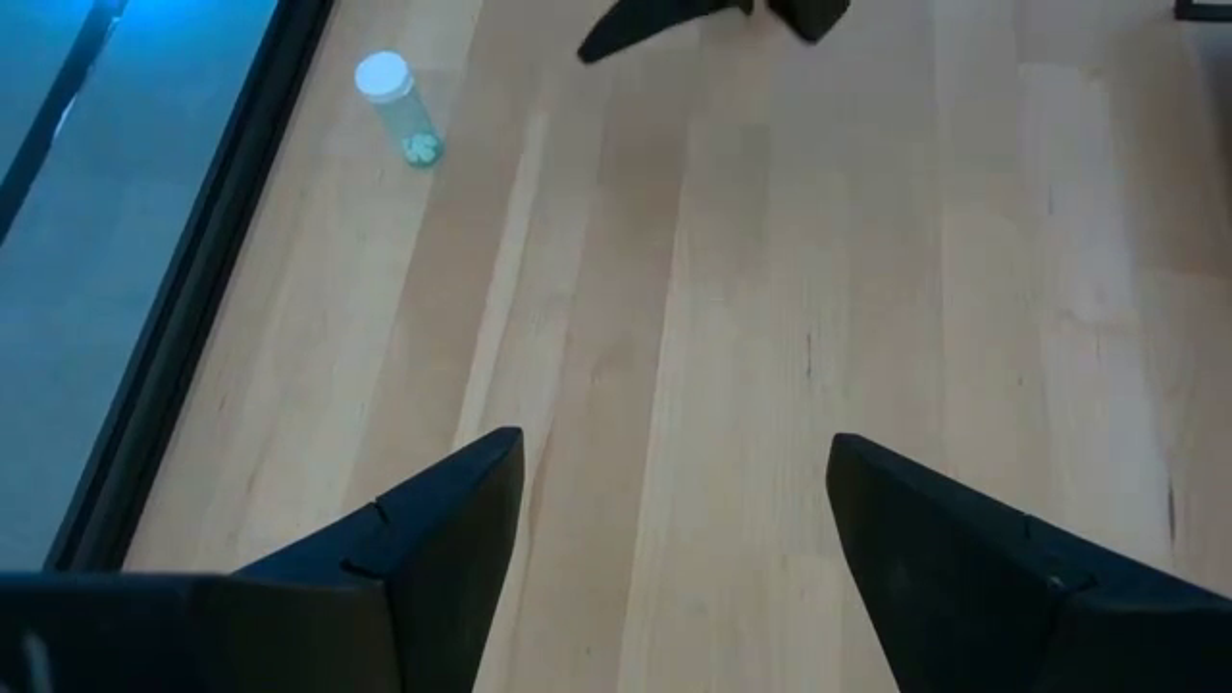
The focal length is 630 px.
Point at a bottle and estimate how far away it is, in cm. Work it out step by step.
Pixel: (382, 74)
Endpoints: (369, 56), (438, 160)
Size in pixels = √((438 - 369)² + (160 - 56)²) = 125 px
True size ≈ 6.6 cm
Depth = focal length · true size / size in pixels = 630 · 6.6 / 125 = 33.3 cm
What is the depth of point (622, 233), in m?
0.341
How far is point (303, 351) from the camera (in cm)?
32.7
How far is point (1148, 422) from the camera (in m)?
0.293
